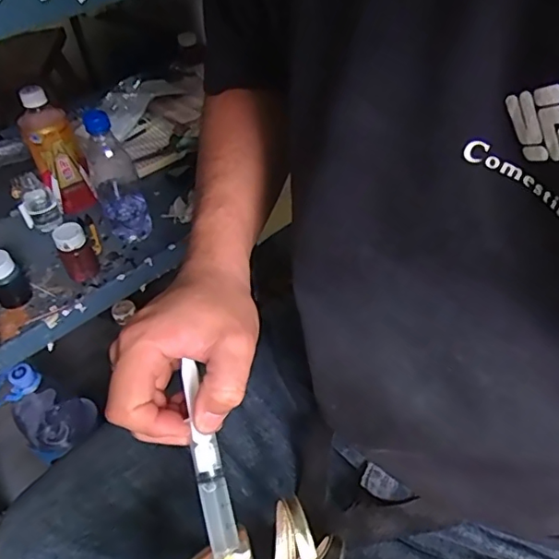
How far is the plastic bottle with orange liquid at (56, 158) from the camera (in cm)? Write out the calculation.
Endpoints: (23, 87), (84, 211)
Physical size ≈ 19.4 cm
Apparent size = √((84 − 23)² + (211 − 87)²) = 138 px
Focal length ≈ 530 px
Depth = focal length × physical size / apparent size = 530 × 19.4 / 138 = 74.5 cm
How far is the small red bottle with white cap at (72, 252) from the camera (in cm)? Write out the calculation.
Endpoints: (62, 224), (90, 280)
Physical size ≈ 8.0 cm
Apparent size = √((90 − 62)² + (280 − 224)²) = 63 px
Depth = focal length × physical size / apparent size = 530 × 8.0 / 63 = 67.3 cm
